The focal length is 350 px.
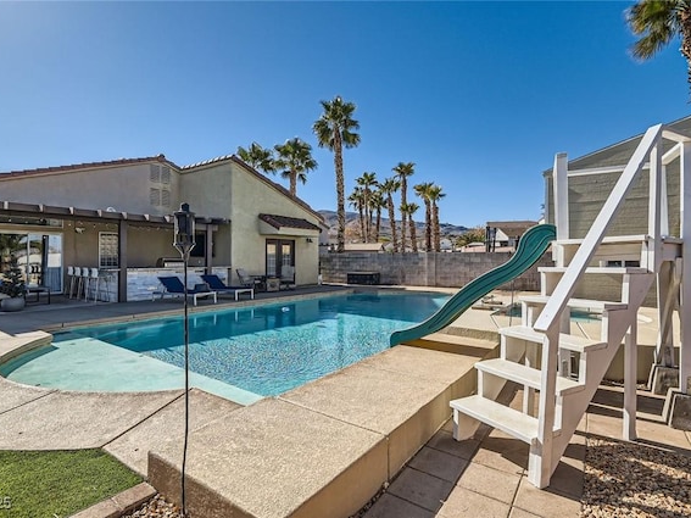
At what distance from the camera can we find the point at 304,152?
27.8 m

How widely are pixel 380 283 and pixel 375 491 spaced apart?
2041 centimetres

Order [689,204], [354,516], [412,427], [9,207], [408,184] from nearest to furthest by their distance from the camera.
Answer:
[354,516] < [412,427] < [689,204] < [9,207] < [408,184]

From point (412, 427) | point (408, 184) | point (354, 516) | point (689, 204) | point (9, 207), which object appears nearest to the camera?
point (354, 516)

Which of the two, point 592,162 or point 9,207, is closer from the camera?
point 9,207

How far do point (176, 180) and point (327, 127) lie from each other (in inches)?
461

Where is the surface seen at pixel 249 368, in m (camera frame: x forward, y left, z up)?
(7.28, 2.02, -2.29)

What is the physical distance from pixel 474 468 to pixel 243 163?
1727cm

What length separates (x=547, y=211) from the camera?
47.8 ft

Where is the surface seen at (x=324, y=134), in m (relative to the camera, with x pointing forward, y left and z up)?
(25.47, 1.55, 9.04)

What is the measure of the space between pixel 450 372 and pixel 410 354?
35.3 inches

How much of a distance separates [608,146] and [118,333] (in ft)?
55.8

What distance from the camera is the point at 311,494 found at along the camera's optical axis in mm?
1973

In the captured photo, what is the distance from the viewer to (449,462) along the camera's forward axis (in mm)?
3027

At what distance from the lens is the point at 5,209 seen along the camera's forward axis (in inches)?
394

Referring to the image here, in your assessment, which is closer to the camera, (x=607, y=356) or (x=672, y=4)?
(x=607, y=356)

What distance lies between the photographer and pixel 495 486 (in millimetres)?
2707

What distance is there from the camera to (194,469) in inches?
86.9

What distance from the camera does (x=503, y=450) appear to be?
325 centimetres

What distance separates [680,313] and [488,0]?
1135 cm

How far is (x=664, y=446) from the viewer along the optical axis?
11.1 feet

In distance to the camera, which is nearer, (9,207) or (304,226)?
(9,207)

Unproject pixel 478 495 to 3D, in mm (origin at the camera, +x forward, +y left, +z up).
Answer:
(2599, -961, -1717)
